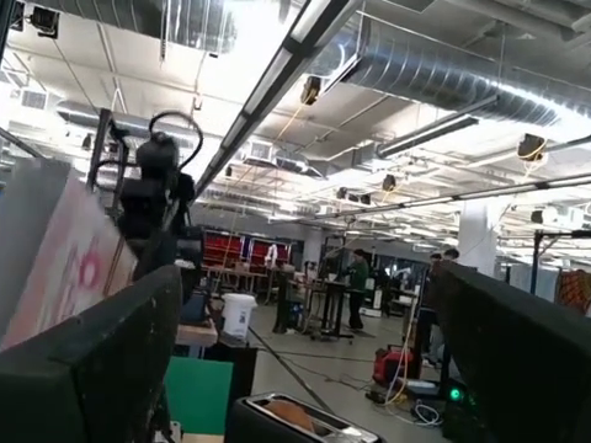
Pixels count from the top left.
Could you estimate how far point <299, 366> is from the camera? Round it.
about 453 centimetres
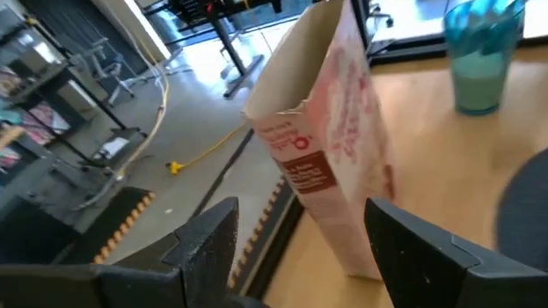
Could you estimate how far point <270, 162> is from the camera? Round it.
about 203 centimetres
